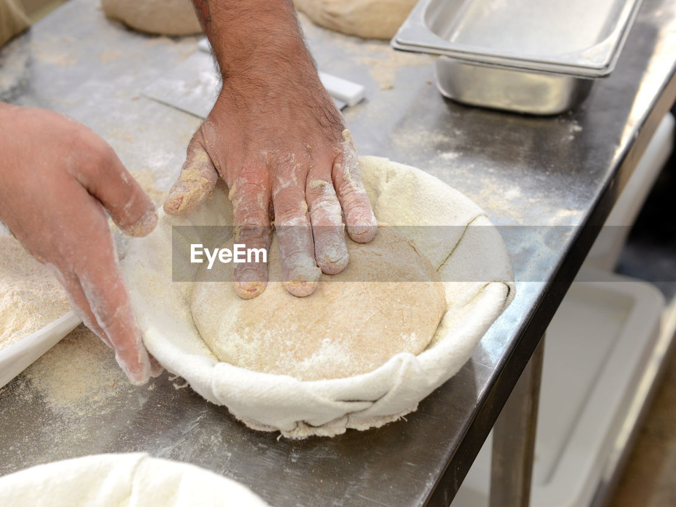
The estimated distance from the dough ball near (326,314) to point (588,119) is 41 cm.
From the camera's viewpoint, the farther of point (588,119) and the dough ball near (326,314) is point (588,119).
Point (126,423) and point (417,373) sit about 21 cm from each other.
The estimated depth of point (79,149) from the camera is 54 cm.
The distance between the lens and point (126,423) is 58 cm.
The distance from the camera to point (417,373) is 51 cm.
